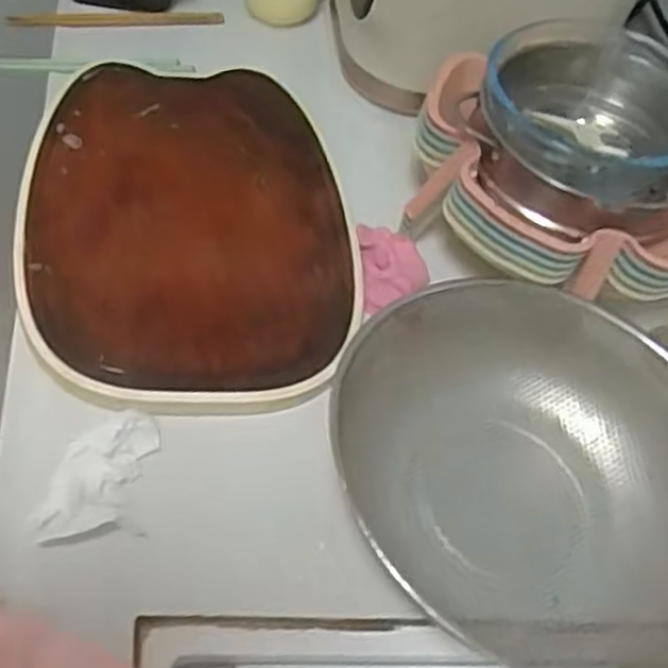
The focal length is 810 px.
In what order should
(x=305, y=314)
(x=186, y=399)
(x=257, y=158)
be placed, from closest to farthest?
(x=186, y=399), (x=305, y=314), (x=257, y=158)

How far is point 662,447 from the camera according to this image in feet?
2.187

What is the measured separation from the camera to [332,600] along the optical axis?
580mm

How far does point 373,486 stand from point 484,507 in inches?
3.33

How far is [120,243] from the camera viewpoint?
2.166 ft

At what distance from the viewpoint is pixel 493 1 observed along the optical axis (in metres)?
0.724

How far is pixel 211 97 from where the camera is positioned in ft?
2.567

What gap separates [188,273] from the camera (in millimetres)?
653

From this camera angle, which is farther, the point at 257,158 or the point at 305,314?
the point at 257,158

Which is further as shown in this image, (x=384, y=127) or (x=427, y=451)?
(x=384, y=127)

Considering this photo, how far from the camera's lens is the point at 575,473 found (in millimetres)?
661

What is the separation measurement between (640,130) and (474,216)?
16.4cm

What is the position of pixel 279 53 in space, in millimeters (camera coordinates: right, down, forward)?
(-60, -310, 866)

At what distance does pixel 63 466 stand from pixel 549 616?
0.343 meters

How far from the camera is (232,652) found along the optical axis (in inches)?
21.65

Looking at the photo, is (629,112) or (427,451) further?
(629,112)

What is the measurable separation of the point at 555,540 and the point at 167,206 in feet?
1.306

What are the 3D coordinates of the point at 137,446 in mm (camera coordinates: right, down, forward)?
(-145, 82, 587)

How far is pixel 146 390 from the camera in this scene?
58.7cm

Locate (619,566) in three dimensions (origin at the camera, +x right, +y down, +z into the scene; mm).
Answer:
(193, 159, 636)

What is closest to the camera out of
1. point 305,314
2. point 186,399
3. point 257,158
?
point 186,399

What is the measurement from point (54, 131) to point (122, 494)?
346 mm
